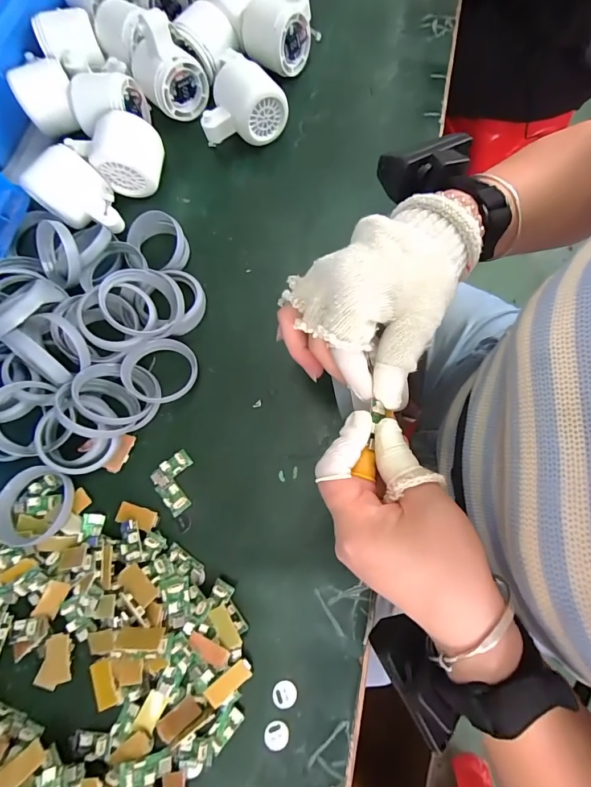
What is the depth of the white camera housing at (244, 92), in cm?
37.4
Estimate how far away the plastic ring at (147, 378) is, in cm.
33.7
